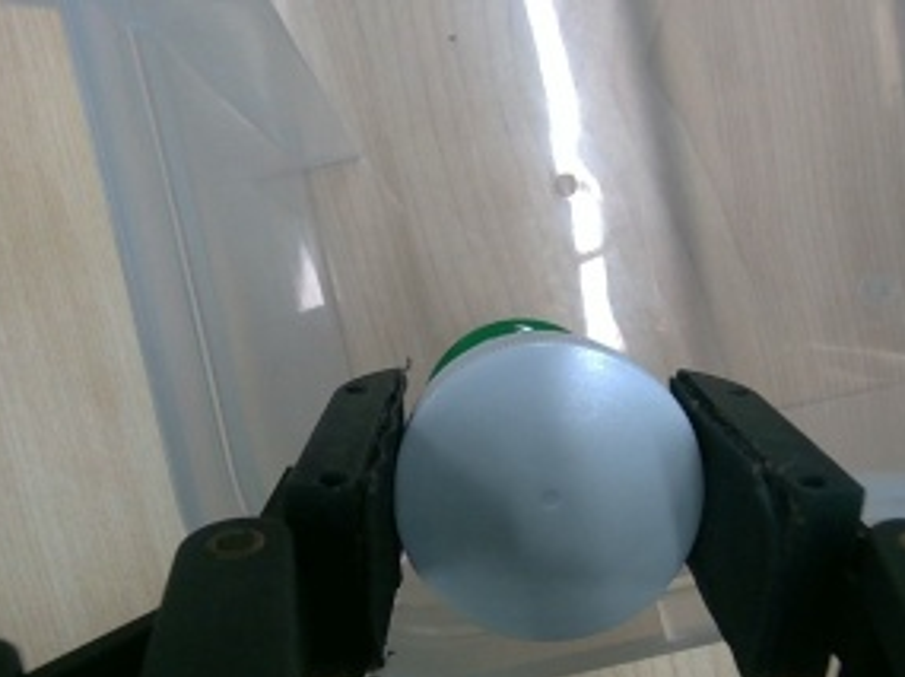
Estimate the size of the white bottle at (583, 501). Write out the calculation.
Physical span ~ 3.9 cm
Endpoints: (404, 434), (693, 542)
Span in pixels = sqrt((693 - 404)**2 + (542 - 434)**2) = 309 px
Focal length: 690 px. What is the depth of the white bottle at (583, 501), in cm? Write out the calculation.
Distance from the camera = focal length * physical span / span in pixels = 690 * 3.9 / 309 = 8.7 cm
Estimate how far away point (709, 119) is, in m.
0.185
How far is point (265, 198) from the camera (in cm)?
18.6
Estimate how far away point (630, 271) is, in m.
0.188
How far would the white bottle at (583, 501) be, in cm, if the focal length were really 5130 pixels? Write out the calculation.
Distance from the camera = focal length * physical span / span in pixels = 5130 * 3.9 / 309 = 64.7 cm
